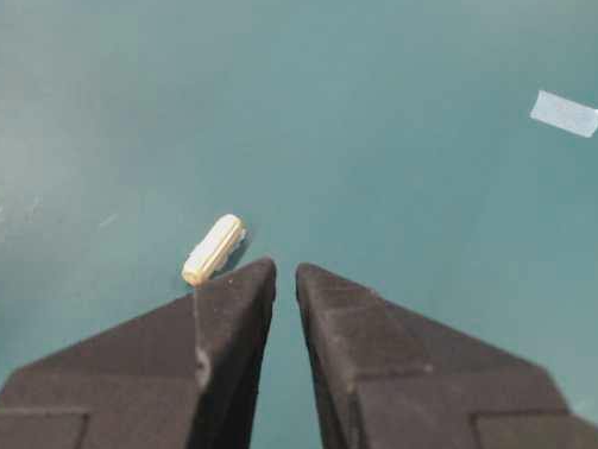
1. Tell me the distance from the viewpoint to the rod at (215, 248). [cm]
Depth: 22.8 cm.
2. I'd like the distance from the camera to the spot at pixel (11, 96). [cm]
Depth: 25.8 cm.
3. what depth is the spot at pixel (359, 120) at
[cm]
Roughly 28.2 cm from the viewpoint.
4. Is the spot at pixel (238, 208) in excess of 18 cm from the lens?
yes
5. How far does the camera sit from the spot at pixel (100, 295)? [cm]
Maybe 21.9 cm.
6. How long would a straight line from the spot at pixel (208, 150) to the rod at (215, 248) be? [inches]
approx 1.8 in
